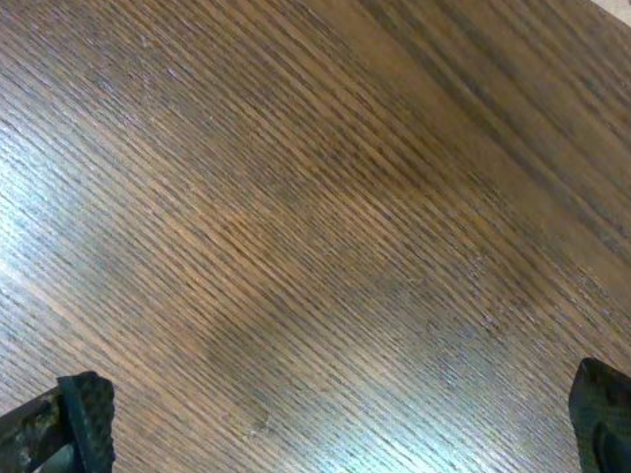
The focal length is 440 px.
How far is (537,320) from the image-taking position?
0.11 m

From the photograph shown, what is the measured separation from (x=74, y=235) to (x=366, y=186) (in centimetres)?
7.6

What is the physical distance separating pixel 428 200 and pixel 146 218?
0.07 m

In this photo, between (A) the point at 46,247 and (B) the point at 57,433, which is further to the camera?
(A) the point at 46,247

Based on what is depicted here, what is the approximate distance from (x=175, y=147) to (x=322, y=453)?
3.61 inches

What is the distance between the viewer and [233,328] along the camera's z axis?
0.12 metres

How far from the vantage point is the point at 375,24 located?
10.0 centimetres

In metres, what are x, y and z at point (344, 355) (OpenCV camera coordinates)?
(0.008, 0.032, 0.116)

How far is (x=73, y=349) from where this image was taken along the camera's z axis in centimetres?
12.1

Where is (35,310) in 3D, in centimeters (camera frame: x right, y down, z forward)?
(-7.6, 2.0, 12.0)

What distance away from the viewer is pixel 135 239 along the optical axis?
11.4 cm

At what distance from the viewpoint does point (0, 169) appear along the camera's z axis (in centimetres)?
11.3

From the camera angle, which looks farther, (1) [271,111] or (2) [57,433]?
(1) [271,111]

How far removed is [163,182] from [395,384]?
80 mm

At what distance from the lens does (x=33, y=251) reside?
0.382 ft

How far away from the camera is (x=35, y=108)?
4.30 inches

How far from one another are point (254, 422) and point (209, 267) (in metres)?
0.05

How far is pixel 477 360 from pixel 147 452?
0.317ft

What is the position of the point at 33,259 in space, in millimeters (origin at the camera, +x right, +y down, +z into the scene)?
(-74, 6, 117)

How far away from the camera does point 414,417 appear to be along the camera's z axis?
11.8cm

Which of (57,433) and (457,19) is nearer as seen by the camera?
(57,433)
